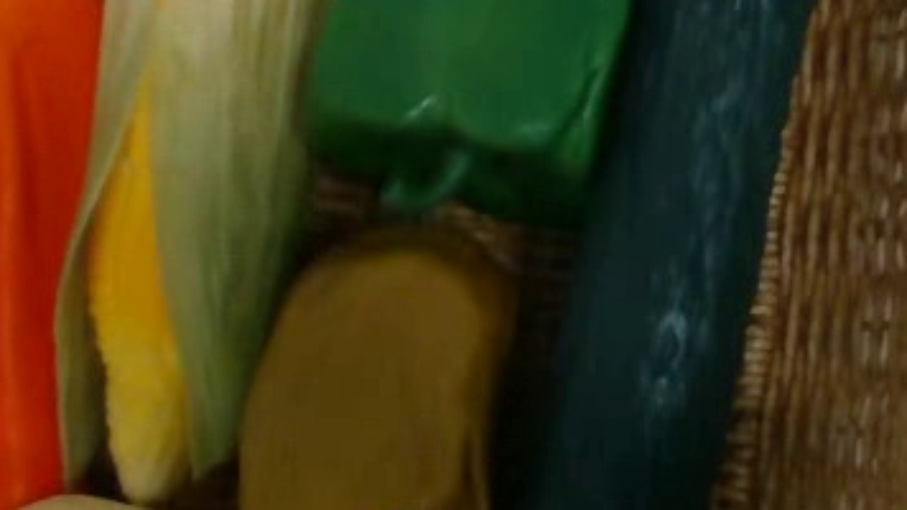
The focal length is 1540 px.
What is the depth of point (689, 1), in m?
0.303
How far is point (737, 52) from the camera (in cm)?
30.1
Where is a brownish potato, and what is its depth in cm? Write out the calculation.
Pixel: (375, 416)
Opposite edges: (244, 416), (490, 445)
Apparent span = √((490 − 244)² + (445 − 416)²) = 248 px
Physical span ≈ 5.2 cm
Depth = focal length × physical span ÷ apparent span = 1540 × 5.2 ÷ 248 = 32.3 cm
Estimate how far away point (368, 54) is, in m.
0.312
